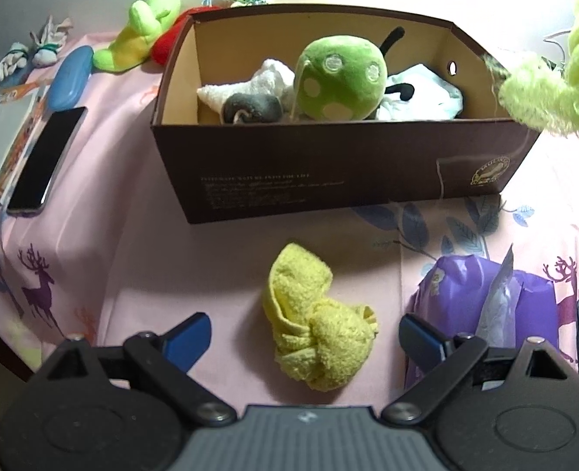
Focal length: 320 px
Query: Which lies at the greater depth: the purple tissue pack at 487,302 or the box at 322,176?
Result: It would be the box.
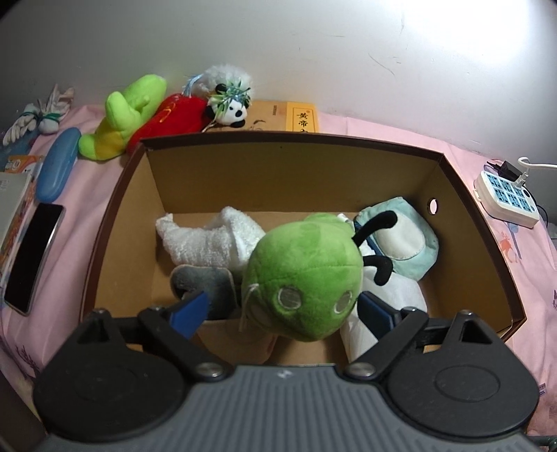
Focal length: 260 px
Query: Which lies at the greater depth: the pale blue plush at 407,240 or the white fluffy cloth at 205,240?
Result: It would be the pale blue plush.
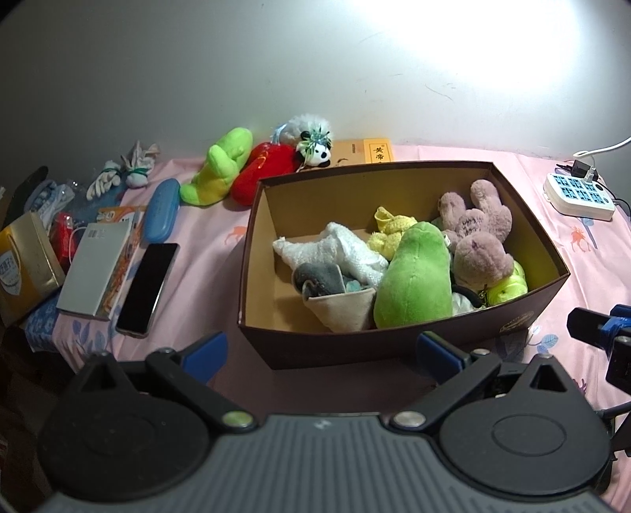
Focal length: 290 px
Query: Which lies at the greater depth: the mauve bunny at 479,241 or the phone at 148,282?
Result: It would be the phone.
